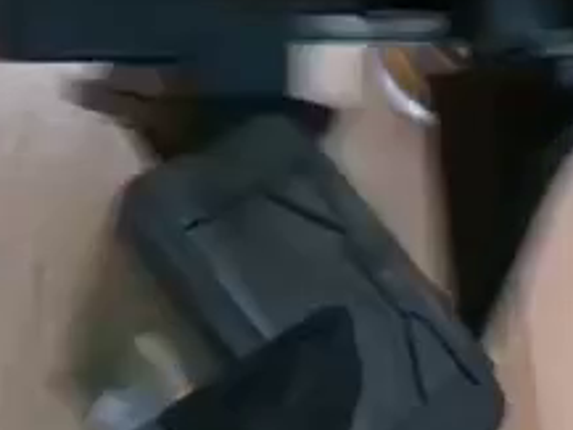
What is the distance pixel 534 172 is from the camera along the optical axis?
20.1 cm

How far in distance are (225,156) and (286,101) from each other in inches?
0.55

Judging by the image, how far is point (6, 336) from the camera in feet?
0.59

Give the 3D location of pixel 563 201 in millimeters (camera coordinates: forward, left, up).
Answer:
(305, -102, 5)

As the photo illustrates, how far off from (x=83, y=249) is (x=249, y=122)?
6.3cm

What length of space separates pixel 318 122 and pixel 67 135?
0.08m

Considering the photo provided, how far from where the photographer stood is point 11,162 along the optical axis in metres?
0.20

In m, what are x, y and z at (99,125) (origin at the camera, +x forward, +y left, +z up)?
(0.217, 0.043, 0.022)

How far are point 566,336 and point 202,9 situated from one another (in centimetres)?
18.5

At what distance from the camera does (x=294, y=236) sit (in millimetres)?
151

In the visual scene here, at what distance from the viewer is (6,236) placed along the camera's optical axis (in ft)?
0.62

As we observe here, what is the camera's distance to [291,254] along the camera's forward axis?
149 millimetres

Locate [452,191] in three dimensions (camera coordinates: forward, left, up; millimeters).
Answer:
(221, -44, 6)

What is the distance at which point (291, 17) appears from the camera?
138mm

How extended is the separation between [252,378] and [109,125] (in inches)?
5.71

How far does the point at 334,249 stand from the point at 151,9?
0.174 feet

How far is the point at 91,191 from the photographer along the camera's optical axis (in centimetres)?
20.6

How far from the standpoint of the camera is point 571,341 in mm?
266
